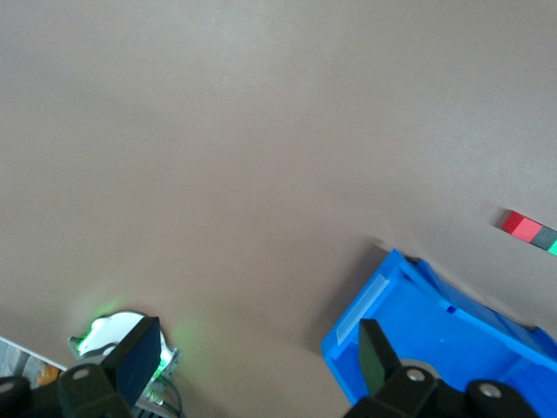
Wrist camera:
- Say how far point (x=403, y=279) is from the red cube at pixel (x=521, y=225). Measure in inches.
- 8.5 inches
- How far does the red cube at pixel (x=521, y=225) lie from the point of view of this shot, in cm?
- 56.4 centimeters
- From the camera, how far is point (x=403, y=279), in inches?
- 24.7 inches
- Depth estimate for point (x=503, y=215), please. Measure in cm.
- 58.1 centimeters
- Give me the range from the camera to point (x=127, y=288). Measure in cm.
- 72.5 centimeters
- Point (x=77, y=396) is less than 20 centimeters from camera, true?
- Yes
